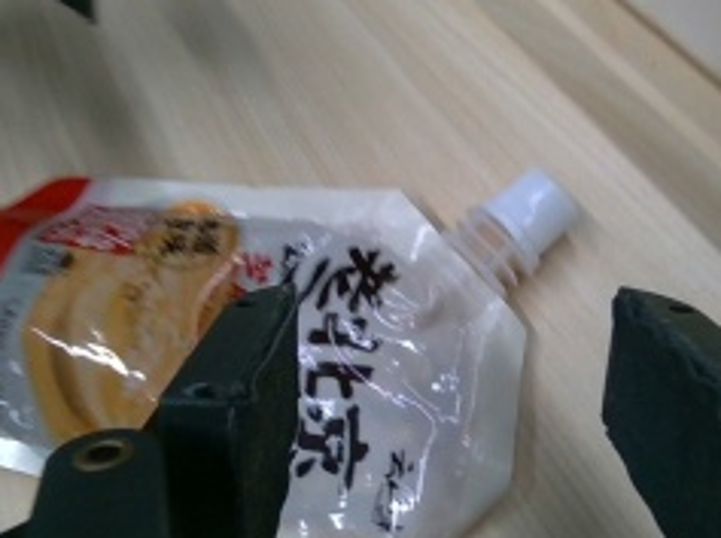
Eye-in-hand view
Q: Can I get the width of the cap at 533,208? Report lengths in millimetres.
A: The breadth of the cap at 533,208 is about 16 mm.
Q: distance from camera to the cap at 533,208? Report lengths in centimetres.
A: In this image, the depth of the cap at 533,208 is roughly 15 cm.
